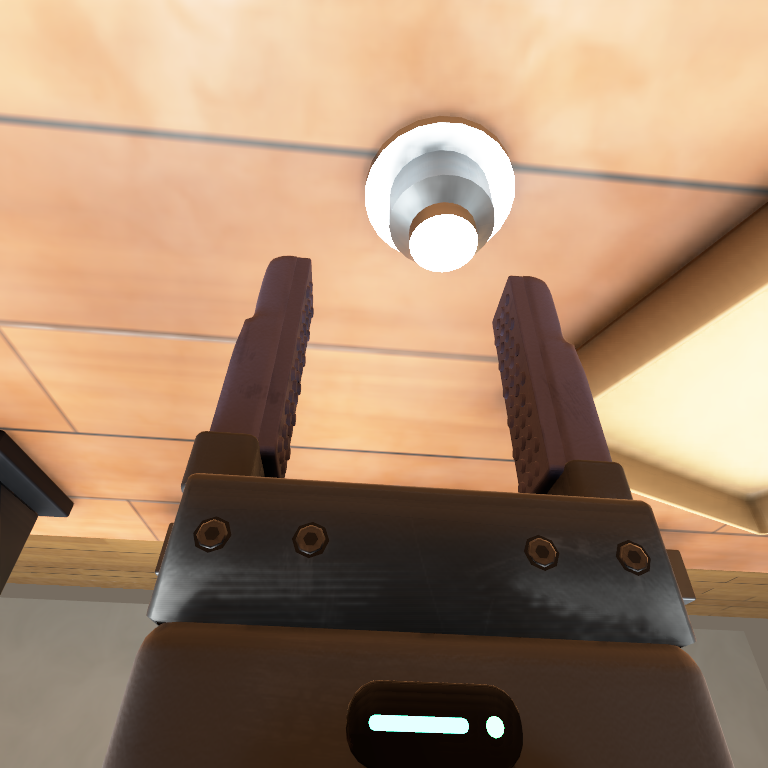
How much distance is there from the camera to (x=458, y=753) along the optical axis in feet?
0.169

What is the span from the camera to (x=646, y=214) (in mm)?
166

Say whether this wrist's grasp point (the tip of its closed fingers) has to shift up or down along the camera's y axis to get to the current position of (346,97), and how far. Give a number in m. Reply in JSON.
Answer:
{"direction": "up", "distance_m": 0.057}

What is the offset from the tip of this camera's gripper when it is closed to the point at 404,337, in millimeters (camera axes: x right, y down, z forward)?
(3, 4, 87)

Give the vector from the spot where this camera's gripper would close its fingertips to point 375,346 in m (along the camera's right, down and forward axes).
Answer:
(-0.010, 0.007, 0.092)

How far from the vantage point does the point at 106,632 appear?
357.4 cm

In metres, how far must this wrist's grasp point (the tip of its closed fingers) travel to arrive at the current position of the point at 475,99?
0.061

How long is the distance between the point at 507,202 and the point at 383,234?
4.2 cm

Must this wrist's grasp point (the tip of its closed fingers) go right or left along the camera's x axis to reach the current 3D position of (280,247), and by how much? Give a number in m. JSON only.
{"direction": "left", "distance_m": 0.044}

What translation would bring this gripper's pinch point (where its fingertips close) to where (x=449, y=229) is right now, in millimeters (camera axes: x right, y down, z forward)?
(13, -20, 11)

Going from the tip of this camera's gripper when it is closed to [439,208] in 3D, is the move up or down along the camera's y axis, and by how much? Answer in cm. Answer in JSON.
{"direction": "up", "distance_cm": 2.5}

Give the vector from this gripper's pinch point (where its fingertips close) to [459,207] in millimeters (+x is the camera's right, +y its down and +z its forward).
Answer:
(15, -26, 11)

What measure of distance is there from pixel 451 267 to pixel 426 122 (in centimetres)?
4.1

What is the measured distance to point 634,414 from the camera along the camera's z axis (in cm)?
24.8

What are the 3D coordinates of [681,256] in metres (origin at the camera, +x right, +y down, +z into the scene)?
(0.108, -0.046, 0.179)

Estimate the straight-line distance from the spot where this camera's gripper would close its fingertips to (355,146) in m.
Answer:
0.055

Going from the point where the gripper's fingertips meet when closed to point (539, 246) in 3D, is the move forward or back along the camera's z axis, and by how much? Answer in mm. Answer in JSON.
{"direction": "forward", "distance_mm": 49}

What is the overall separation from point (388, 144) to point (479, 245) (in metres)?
0.041

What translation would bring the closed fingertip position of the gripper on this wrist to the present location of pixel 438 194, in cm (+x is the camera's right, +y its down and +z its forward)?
(0.9, -2.9, 1.1)

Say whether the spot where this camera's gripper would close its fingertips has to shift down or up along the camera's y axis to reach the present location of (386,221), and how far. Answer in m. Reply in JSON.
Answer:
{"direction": "up", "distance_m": 0.030}
